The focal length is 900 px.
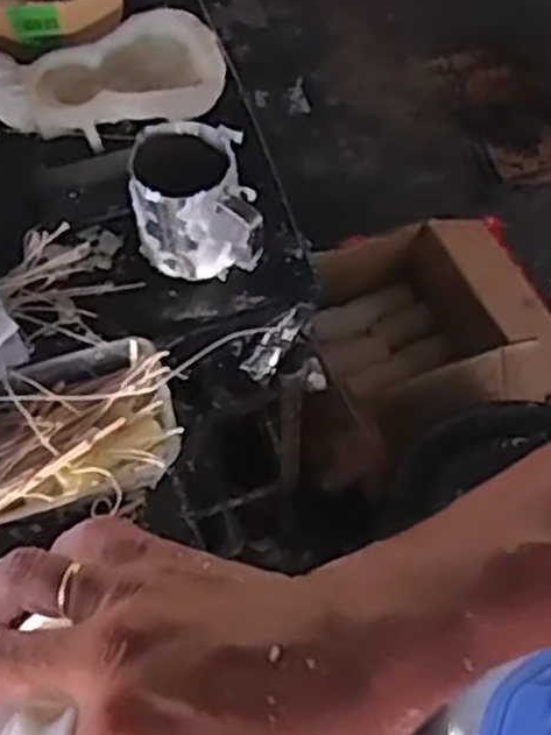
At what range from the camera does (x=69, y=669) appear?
0.933 ft

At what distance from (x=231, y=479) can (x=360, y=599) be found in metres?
0.882

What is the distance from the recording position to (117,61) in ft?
2.666

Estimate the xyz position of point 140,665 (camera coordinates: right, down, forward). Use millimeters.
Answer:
(-41, 91, 275)

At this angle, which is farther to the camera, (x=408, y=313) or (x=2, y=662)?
(x=408, y=313)

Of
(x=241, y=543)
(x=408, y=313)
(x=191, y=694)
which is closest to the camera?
(x=191, y=694)

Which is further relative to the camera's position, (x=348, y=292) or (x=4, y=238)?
(x=348, y=292)

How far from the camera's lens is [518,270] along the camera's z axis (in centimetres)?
142.6

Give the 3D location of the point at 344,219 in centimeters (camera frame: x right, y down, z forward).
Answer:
(11.9, -25.8, 156.5)

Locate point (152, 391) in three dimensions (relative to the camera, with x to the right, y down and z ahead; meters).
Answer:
(-0.095, 0.019, 0.686)

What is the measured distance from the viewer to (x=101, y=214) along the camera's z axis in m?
0.779

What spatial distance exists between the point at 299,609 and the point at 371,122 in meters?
1.539

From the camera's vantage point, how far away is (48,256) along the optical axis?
77.1 cm

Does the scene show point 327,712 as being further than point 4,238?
No

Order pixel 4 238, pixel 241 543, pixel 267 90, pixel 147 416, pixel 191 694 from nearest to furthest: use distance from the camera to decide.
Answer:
pixel 191 694 < pixel 147 416 < pixel 4 238 < pixel 241 543 < pixel 267 90

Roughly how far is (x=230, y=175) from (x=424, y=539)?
0.438 meters

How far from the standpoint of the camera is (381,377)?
1.435m

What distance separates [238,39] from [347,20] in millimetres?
233

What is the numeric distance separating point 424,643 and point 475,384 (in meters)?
0.972

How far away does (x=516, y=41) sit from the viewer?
1794 mm

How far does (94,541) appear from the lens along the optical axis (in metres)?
0.337

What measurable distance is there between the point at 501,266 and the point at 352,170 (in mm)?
377

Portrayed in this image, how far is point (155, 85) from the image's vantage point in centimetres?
83.8
